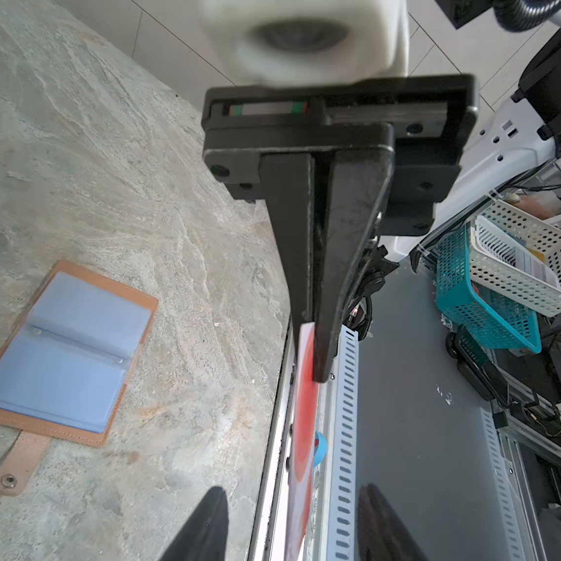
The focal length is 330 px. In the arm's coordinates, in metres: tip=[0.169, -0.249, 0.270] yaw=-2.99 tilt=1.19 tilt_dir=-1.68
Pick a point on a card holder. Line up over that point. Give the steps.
Card holder: at (65, 352)
Going straight down, the gripper lands at: (124, 546)
Offset right in the image ≈ -0.092 m
Offset up in the image ≈ 0.138 m
Image right, in the arm's axes = (cos(yaw), sin(yaw)) = (cos(-2.99), sin(-2.99)) = (-0.989, -0.151)
Image up, in the arm's axes = (-sin(yaw), cos(yaw)) = (0.151, -0.989)
Move = offset right × image right + offset up × image up = -0.092 × (-0.989, -0.151) + 0.138 × (0.151, -0.989) = (0.112, -0.123) m
Target = tip + move = (0.169, -0.249) + (0.112, -0.123) = (0.281, -0.372) m
Distance to move = √(0.112² + (-0.123)²) = 0.166 m
Lined up before the move (within 0.02 m)? 0.166 ≥ 0.02, so no
